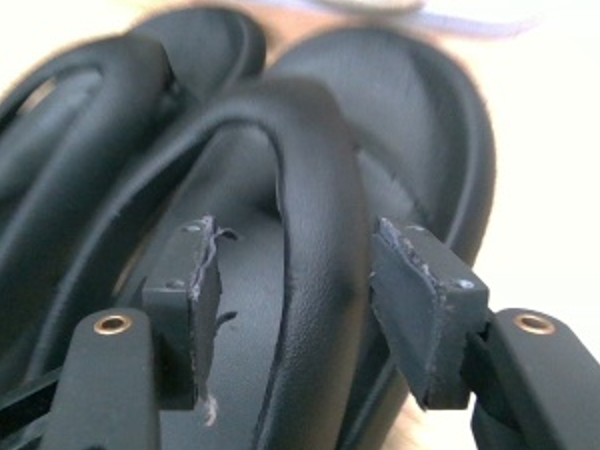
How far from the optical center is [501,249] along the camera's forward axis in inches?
6.29

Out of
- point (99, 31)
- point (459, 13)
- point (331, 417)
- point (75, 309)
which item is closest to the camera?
point (331, 417)

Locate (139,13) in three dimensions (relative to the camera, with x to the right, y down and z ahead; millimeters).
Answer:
(-107, -141, 280)

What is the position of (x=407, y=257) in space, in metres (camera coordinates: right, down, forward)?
(0.020, 0.006, 0.086)

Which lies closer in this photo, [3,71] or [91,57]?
[91,57]

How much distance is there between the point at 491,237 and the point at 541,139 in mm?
46

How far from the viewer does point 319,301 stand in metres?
0.085

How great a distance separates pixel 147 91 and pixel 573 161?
165 millimetres

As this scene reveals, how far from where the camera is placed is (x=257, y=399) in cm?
14.2

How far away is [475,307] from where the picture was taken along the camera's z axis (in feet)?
0.236

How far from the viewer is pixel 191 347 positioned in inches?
2.81

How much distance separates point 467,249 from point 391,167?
4.1 cm

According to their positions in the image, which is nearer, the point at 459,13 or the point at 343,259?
the point at 343,259

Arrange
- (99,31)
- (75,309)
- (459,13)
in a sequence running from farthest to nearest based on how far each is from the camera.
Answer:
(99,31)
(459,13)
(75,309)

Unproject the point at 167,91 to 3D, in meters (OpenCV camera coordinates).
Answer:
(-0.063, -0.063, 0.201)

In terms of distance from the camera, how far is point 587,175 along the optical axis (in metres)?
0.165

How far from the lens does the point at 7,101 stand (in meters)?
0.177

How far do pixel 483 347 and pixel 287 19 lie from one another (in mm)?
219

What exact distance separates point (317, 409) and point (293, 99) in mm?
75

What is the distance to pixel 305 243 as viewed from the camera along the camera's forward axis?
0.089 m

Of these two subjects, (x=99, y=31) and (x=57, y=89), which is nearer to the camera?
(x=57, y=89)

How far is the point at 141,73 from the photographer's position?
170mm
